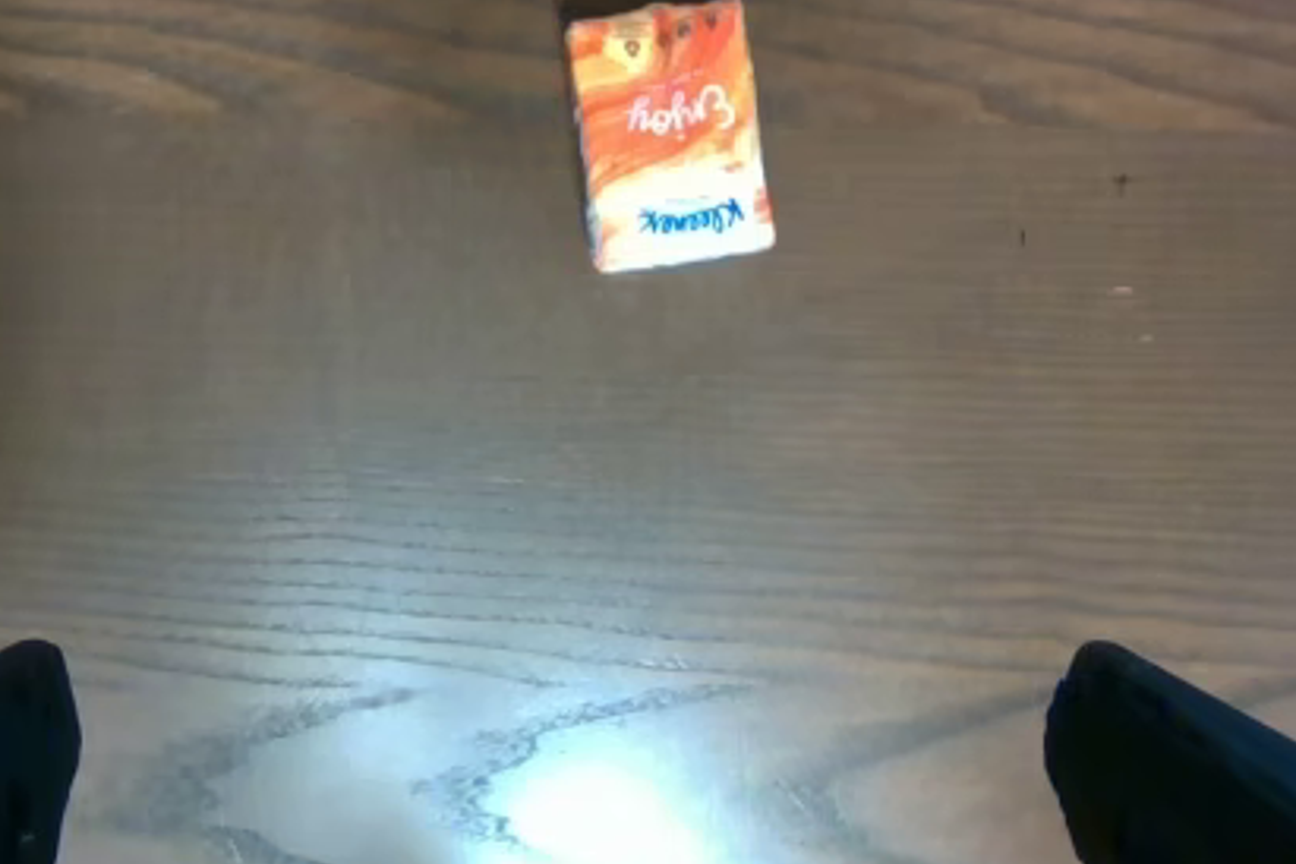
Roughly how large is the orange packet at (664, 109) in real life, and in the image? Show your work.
Physical span ≈ 7.5 cm
Edges: (651, 8), (685, 261)
Span in the image = √((685 − 651)² + (261 − 8)²) = 255 px
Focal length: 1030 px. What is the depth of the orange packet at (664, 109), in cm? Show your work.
Depth = focal length × physical span ÷ span in the image = 1030 × 7.5 ÷ 255 = 30.3 cm
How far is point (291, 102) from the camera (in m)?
0.318
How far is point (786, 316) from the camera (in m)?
0.328
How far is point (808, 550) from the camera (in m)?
0.330
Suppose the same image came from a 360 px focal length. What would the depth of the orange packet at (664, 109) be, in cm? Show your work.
Depth = focal length × physical span ÷ span in the image = 360 × 7.5 ÷ 255 = 10.6 cm
